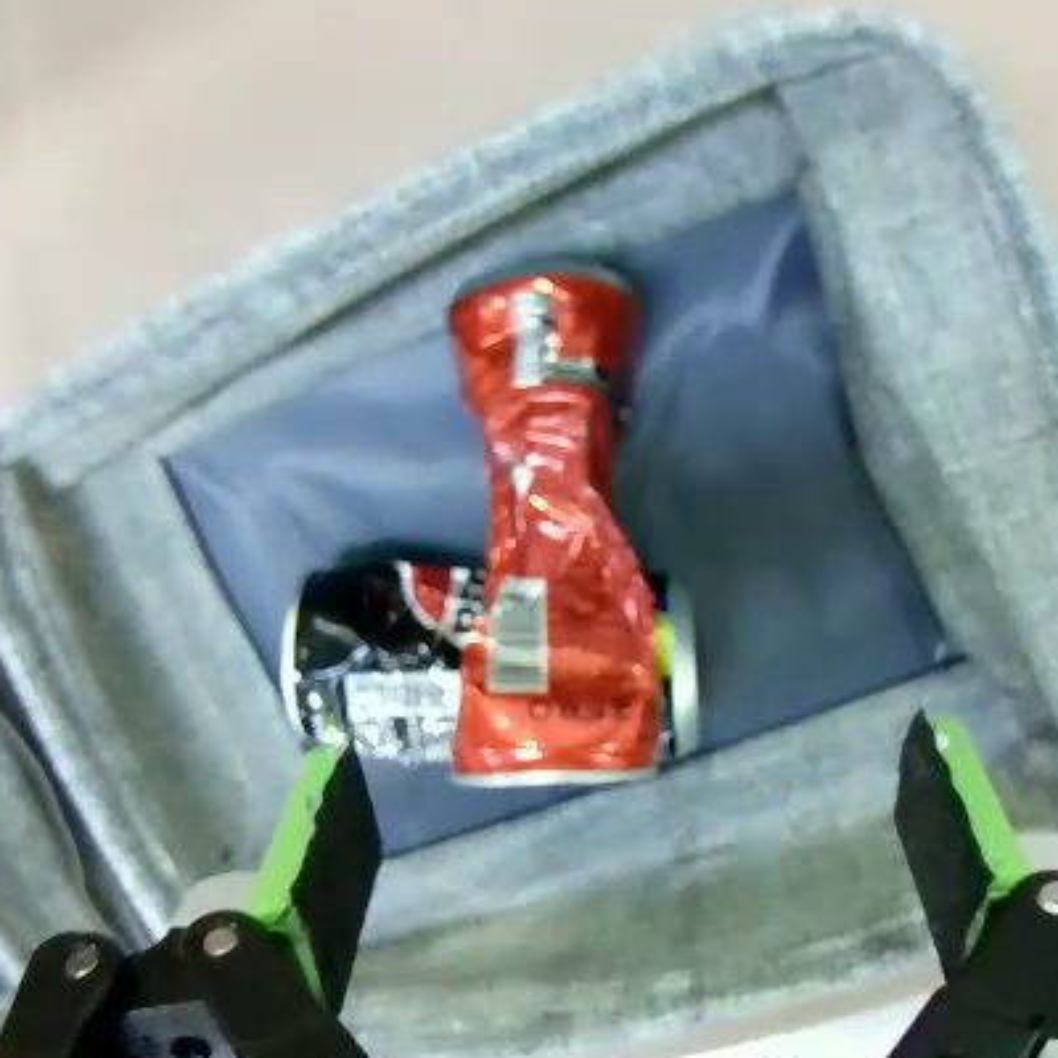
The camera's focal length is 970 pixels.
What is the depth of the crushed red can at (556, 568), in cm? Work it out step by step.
Actual span ≈ 12.2 cm
Endpoints: (555, 263), (558, 781)
Apparent span = √((558 - 555)² + (781 - 263)²) = 518 px
Distance from the camera = focal length · actual span / apparent span = 970 · 12.2 / 518 = 22.8 cm
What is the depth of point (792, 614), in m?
0.289
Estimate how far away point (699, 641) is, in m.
0.293
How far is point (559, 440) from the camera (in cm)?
21.9
